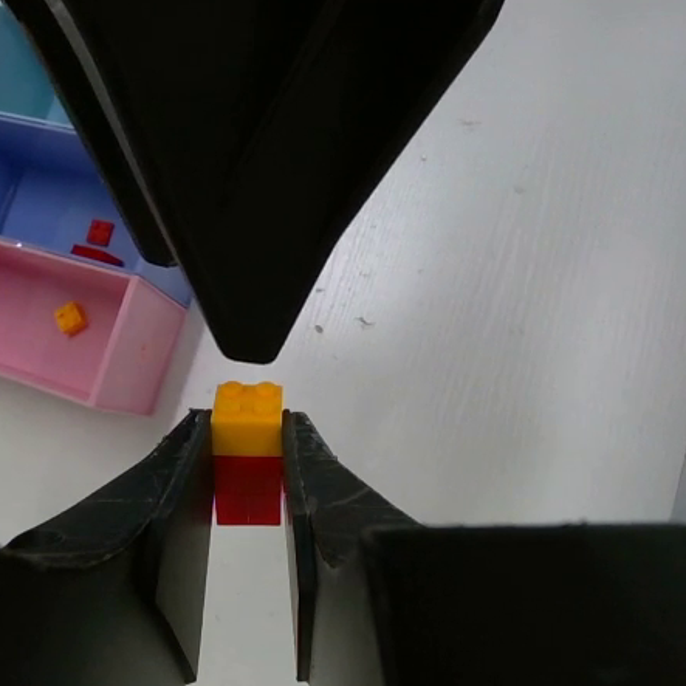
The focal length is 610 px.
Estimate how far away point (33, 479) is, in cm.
39.7
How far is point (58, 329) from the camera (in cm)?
40.9
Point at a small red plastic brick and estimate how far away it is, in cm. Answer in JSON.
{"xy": [101, 229], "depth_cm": 41.2}
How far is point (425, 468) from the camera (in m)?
0.341
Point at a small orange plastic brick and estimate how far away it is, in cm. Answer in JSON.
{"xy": [245, 420], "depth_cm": 13.3}
